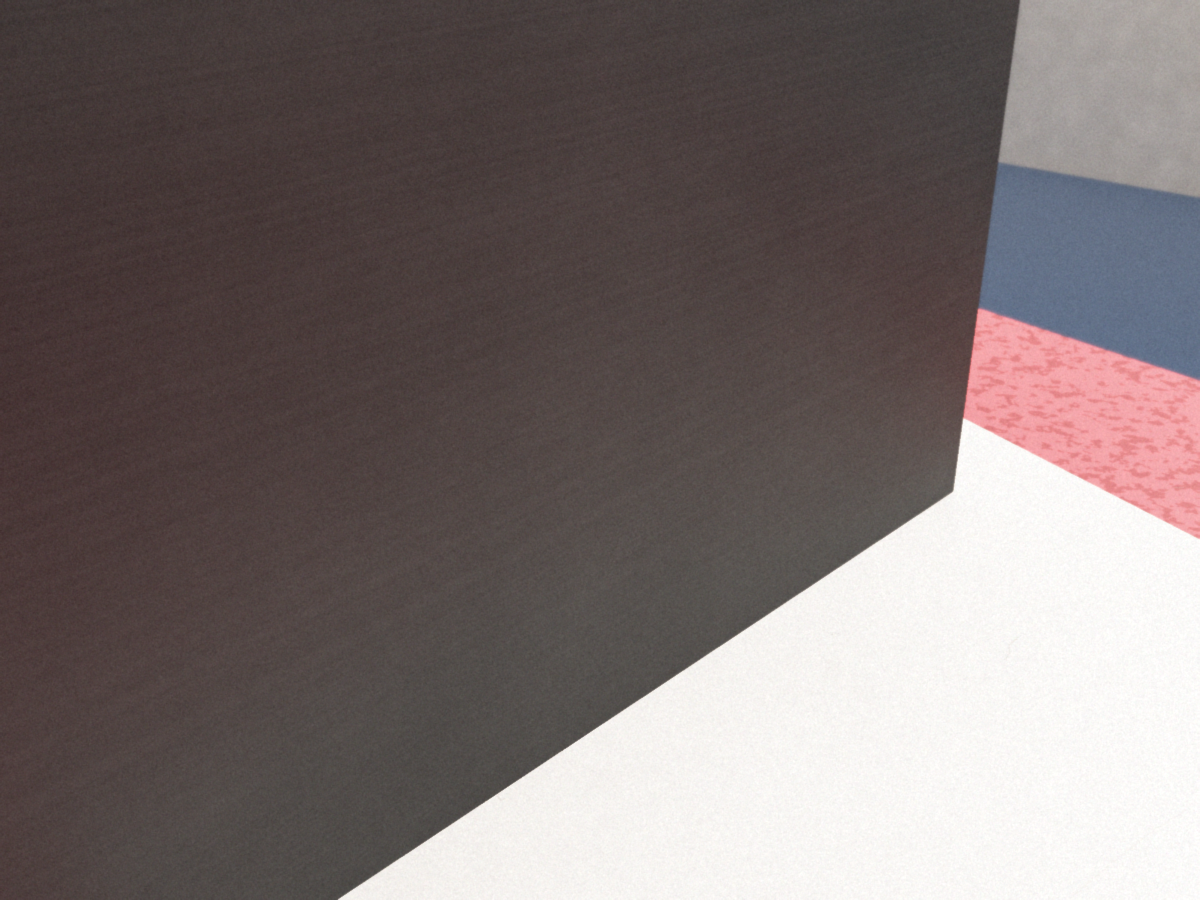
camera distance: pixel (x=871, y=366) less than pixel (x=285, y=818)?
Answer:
No.
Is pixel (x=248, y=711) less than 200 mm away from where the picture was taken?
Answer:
No.
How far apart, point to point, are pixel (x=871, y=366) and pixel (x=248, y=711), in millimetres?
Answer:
Around 181 mm.
